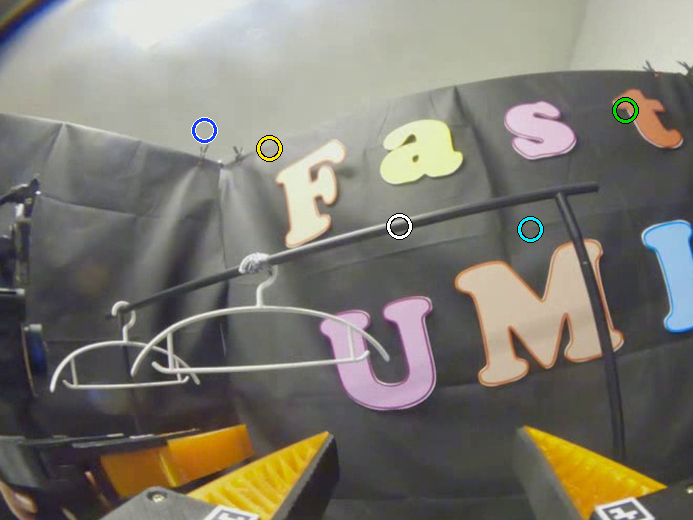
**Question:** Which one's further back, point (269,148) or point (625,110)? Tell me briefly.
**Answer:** Point (269,148).

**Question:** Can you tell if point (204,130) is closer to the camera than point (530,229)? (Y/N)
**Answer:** N

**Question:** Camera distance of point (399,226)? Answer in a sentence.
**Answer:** I'd estimate 45.7 cm.

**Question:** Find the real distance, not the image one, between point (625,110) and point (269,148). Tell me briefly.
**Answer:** Roughly 124.2 cm in a straight line.

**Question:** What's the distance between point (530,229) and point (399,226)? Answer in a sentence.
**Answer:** I'd say 41.0 cm.

